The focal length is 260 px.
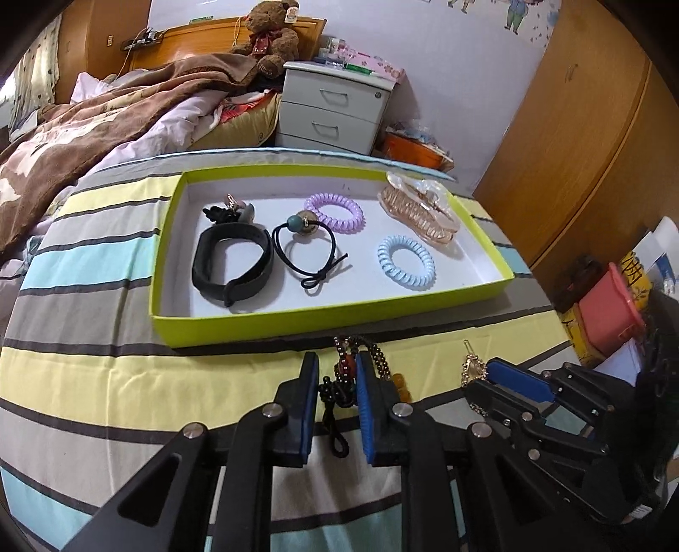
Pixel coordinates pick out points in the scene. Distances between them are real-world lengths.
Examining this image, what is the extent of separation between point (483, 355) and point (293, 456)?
0.17 m

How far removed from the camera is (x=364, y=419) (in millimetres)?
82

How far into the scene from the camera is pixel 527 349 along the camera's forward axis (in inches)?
7.69

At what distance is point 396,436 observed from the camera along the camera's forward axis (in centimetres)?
7.1

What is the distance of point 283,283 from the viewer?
0.17 metres

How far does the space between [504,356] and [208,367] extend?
22.1 centimetres

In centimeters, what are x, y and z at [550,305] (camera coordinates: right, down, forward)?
(27.3, 1.6, 24.9)

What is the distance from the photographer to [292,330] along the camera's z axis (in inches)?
5.83

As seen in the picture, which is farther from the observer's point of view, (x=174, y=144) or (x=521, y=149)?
(x=521, y=149)

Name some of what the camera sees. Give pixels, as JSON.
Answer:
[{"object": "black band", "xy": [231, 263]}, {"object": "pink box", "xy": [607, 314]}, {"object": "wooden wardrobe", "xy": [573, 149]}, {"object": "blue coil tie", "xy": [405, 263]}, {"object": "black hair tie", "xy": [306, 251]}, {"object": "striped bedspread", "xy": [106, 374]}]

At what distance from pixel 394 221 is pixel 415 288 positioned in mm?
83

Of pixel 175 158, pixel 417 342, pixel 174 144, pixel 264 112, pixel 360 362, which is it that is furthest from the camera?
pixel 264 112

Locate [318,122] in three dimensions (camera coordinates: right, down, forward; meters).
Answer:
(-0.066, -0.633, 0.829)

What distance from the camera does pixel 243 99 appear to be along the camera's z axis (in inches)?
27.95

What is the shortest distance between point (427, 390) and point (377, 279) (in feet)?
0.29

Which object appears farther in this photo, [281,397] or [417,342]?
[417,342]

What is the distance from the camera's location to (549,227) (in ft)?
1.89

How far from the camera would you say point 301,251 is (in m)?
0.19
